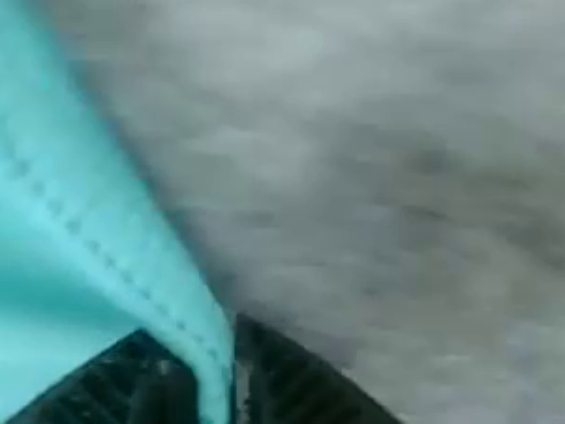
- the depth at pixel (51, 149)? [m] Tell me briefly.
- Estimated at 0.118 meters.
- I want to know how far pixel (59, 355) is from pixel (363, 229). [m] Tell me briefly.
- Looks like 0.051 meters.
- What's the camera depth reading for pixel (363, 229)? [m] Answer in a sentence.
- Pixel (363, 229) sits about 0.122 meters away.
- Depth of pixel (190, 274) from the viewer? [m] Tell me briefly.
- Somewhere near 0.125 meters.
- Measure how far pixel (417, 310) and pixel (564, 134) are from each other. [m] Tell me briefly.
- Roughly 0.034 meters in a straight line.
- need distance pixel (462, 158) to pixel (51, 149)
[m] Tell me briefly.
- Close to 0.057 meters.
- Pixel (59, 355) — depth? [m] Answer in a sentence.
- Pixel (59, 355) sits about 0.132 meters away.
